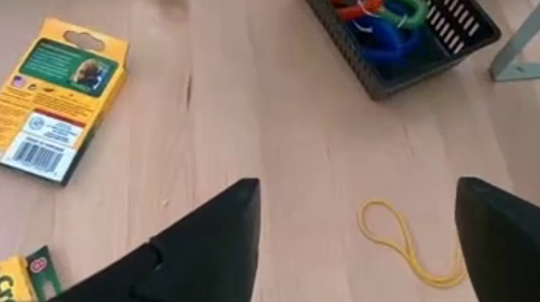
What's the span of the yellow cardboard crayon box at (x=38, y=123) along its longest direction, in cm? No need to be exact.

Probably 11 centimeters.

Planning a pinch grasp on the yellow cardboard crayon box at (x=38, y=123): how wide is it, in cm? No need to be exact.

Around 7 centimeters across.

